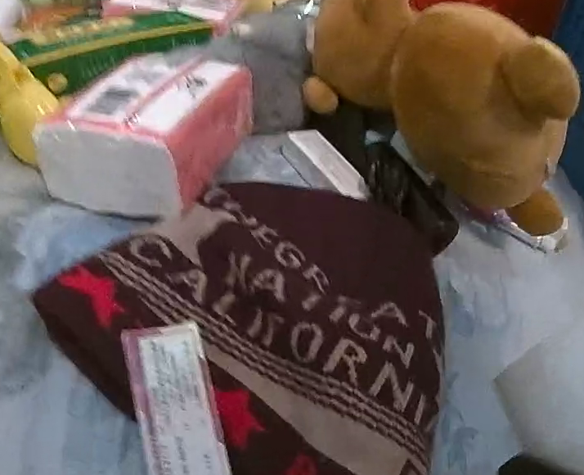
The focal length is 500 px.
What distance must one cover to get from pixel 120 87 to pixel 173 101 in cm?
3.3

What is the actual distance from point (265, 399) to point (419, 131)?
0.550ft

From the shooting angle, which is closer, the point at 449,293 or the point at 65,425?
the point at 65,425

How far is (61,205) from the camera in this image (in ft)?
0.850

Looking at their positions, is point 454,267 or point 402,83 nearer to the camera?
point 402,83

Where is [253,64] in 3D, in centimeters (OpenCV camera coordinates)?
(-1.9, -11.4, 31.7)

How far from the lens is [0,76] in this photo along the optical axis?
0.810 ft

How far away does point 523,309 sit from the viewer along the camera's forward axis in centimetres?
29.3

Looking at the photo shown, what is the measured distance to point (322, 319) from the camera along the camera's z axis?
195mm

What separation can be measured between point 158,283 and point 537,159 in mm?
201

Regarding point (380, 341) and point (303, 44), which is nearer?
point (380, 341)

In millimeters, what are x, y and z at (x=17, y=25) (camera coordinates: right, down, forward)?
(-236, -217, 398)

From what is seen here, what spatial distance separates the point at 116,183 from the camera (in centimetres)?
23.8

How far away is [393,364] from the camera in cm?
19.0

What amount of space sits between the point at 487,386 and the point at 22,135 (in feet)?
0.941

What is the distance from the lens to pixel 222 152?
28.4 centimetres

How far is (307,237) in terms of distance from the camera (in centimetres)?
25.6
